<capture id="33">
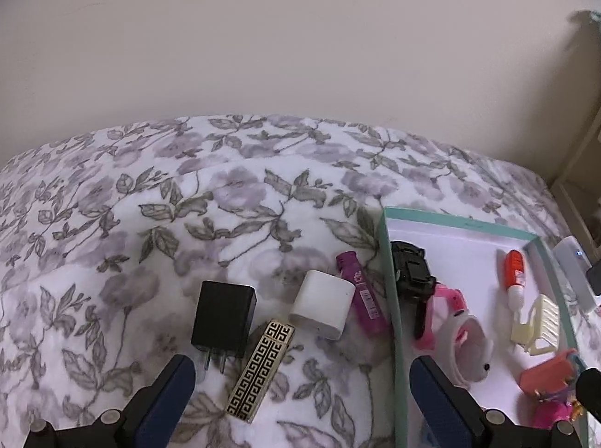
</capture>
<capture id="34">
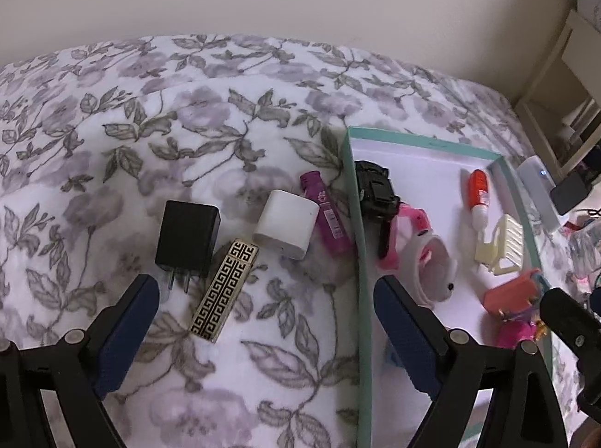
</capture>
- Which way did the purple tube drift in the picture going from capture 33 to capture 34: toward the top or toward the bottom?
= toward the top
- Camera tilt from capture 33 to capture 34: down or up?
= down
